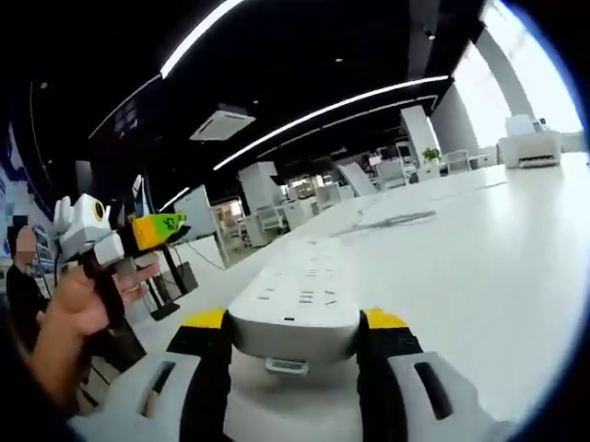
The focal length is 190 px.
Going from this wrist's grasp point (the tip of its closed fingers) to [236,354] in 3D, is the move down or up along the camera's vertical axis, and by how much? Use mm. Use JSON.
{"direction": "down", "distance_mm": 58}

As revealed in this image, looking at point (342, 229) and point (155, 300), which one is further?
point (155, 300)

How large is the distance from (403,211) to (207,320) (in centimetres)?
50.8

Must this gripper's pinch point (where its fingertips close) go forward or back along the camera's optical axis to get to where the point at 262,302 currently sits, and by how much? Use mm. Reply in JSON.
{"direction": "back", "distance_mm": 28}

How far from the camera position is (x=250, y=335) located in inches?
3.32

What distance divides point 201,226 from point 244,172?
13.083ft

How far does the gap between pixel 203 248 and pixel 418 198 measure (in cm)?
191.8

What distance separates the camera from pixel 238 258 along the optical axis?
13.456ft

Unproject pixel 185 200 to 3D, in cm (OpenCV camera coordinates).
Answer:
(-155.5, -34.4, 246.3)

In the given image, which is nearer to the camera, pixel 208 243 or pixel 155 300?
pixel 155 300

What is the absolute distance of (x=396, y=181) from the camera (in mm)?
2827

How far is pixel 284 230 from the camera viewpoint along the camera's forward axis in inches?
172.27

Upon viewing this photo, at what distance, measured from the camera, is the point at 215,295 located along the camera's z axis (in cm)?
28.7

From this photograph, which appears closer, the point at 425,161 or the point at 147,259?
the point at 147,259

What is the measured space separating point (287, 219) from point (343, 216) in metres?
3.30

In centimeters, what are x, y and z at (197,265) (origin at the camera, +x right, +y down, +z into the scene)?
(-96.3, 41.5, 174.0)

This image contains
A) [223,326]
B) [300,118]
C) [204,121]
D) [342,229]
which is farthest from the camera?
[300,118]

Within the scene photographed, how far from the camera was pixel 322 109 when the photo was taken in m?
3.59

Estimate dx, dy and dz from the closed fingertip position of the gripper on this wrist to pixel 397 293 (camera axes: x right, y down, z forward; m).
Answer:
(0.085, 0.009, 0.026)

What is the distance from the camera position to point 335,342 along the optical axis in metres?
0.08

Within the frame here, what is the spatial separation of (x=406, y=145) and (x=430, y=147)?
0.94 metres

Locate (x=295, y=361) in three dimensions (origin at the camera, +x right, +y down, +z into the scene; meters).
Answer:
(0.001, 0.069, 0.080)

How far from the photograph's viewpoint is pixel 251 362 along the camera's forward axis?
12.3 centimetres

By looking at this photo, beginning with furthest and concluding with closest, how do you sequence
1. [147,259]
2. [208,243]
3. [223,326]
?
[208,243], [147,259], [223,326]

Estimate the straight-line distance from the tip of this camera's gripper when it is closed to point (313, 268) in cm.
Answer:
2.7

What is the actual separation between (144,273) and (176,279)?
757 millimetres

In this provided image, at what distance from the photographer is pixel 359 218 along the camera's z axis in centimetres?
54.4
